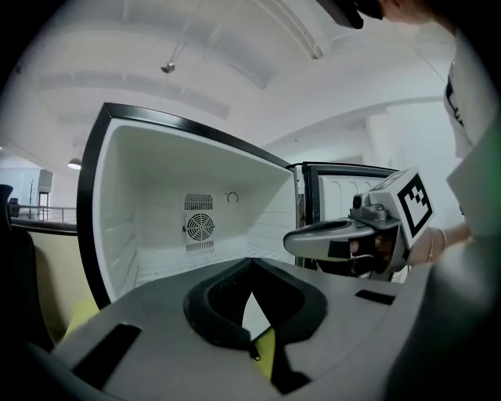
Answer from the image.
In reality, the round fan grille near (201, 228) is 87 millimetres wide.
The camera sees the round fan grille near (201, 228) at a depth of 345 millimetres.
